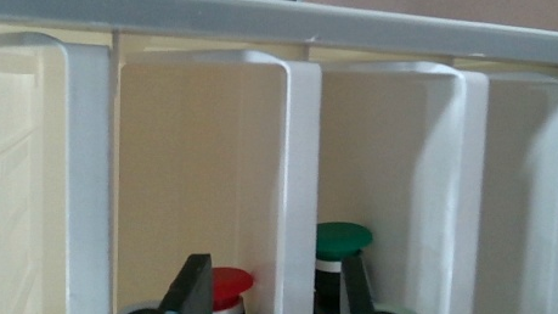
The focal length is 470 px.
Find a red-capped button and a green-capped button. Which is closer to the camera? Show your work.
Red-capped button: at (230, 292), depth ≈ 18.6 cm
Green-capped button: at (342, 242), depth ≈ 23.9 cm
Compare the depths: 18.6 < 23.9
Closer to the camera: red-capped button
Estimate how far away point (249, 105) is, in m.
0.194
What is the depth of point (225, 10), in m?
0.145
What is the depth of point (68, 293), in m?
0.140
